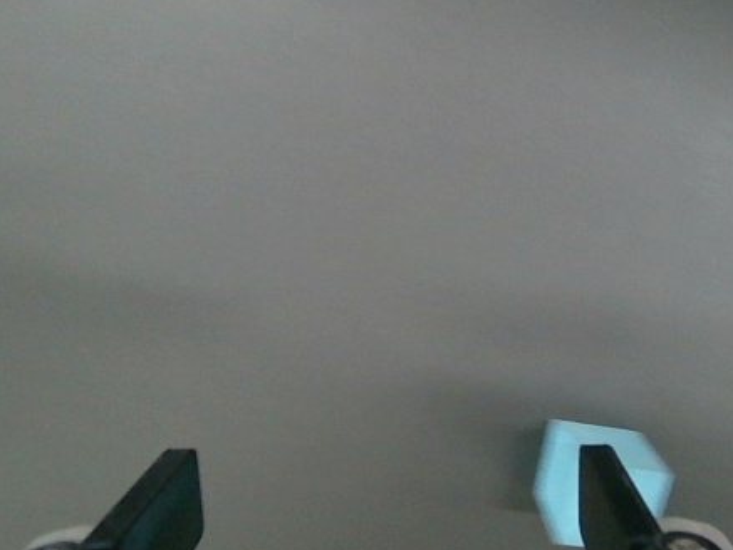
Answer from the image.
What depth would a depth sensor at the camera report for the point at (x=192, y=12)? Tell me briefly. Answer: Its depth is about 40.3 cm.
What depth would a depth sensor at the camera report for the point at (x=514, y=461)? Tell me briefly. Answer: Its depth is about 46.5 cm.
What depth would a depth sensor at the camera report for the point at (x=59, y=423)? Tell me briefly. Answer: Its depth is about 47.3 cm.
